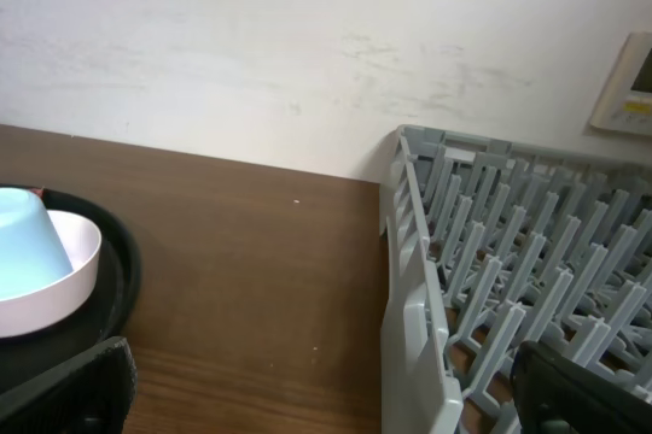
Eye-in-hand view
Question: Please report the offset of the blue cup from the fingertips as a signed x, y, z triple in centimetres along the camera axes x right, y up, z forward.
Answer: (-20.6, 0.5, 16.4)

